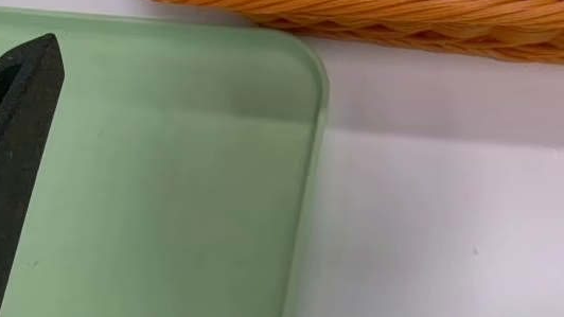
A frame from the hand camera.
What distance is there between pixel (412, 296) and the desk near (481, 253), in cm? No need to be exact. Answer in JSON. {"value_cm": 3}
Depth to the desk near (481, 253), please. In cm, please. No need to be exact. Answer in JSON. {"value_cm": 28}
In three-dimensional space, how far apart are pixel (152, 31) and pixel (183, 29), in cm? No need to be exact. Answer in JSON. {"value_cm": 2}
